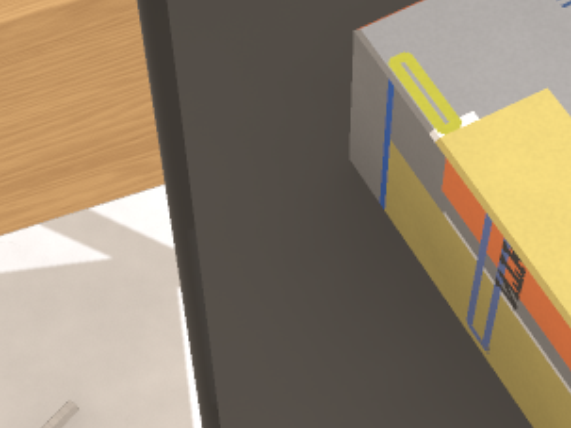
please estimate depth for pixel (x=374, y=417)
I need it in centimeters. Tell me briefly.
Relative to the camera, pixel (x=374, y=417) sits at a depth of 26.7 cm.
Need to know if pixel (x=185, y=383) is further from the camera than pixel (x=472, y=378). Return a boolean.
True
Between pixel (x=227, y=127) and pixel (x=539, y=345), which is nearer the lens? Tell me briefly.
Of pixel (x=227, y=127) and pixel (x=539, y=345), the one nearer the lens is pixel (x=539, y=345).
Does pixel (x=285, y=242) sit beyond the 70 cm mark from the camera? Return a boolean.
False
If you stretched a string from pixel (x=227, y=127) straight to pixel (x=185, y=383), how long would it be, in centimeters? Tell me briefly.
In the real scene, pixel (x=227, y=127) and pixel (x=185, y=383) are separated by 53.9 cm, point to point.
